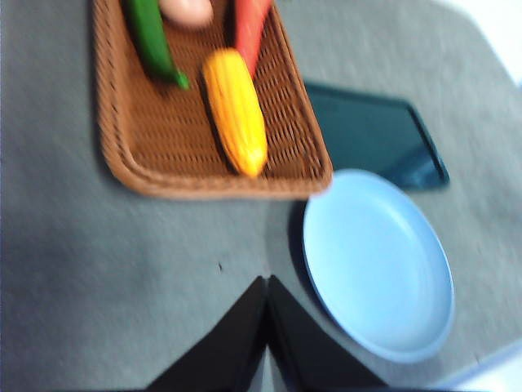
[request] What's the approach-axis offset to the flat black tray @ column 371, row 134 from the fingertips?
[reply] 40.0 centimetres
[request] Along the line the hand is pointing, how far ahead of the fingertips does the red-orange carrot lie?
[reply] 32.8 centimetres
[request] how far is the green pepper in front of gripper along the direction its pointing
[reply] 26.8 centimetres
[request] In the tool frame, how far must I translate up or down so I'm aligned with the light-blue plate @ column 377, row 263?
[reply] 13.9 centimetres down
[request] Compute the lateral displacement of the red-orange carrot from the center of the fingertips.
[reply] 1.9 centimetres to the left
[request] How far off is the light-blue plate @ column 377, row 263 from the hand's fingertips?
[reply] 30.9 centimetres
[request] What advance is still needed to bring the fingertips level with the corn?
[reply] 23.6 centimetres
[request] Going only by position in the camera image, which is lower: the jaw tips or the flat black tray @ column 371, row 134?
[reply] The jaw tips
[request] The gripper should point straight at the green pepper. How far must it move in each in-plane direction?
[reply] 10.6 centimetres to the left, then 8.6 centimetres up
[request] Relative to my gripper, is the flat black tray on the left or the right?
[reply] Right
